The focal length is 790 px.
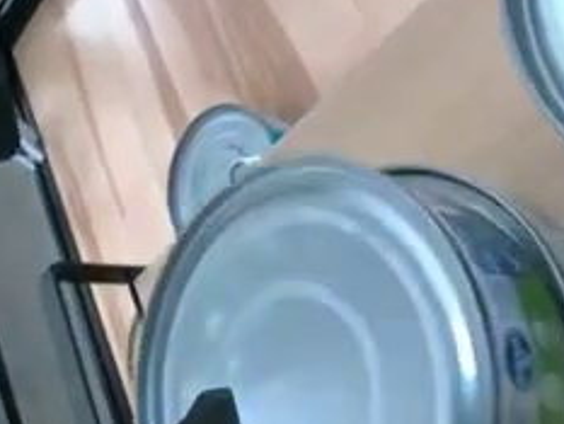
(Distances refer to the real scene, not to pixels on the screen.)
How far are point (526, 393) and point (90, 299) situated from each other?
1.590 ft

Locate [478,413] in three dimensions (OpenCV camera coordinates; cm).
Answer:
(2.9, 3.0, 11.2)

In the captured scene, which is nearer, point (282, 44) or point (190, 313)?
point (190, 313)

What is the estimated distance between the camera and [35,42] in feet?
2.14

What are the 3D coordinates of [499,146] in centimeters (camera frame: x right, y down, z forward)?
(5.3, -1.6, 18.8)

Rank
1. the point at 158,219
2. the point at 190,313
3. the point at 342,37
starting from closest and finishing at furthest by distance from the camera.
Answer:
the point at 190,313 → the point at 342,37 → the point at 158,219

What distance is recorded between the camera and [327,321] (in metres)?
0.13

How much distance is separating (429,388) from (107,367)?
18.10 inches

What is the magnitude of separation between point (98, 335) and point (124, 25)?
21.5cm

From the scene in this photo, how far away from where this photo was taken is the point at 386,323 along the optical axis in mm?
123

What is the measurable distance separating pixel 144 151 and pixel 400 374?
435 millimetres

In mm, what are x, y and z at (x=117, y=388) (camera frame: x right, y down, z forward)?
(-112, 122, 537)

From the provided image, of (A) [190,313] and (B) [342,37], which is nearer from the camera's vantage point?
(A) [190,313]

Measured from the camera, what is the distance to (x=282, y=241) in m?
0.14

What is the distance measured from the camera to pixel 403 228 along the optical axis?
0.12 metres

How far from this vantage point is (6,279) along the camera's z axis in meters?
2.27

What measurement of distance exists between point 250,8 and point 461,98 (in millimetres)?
298

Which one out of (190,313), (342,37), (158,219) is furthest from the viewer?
(158,219)

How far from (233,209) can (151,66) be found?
16.16 inches

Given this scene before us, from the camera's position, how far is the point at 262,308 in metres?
0.14

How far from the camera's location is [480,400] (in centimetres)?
11.2

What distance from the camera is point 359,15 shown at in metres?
0.42
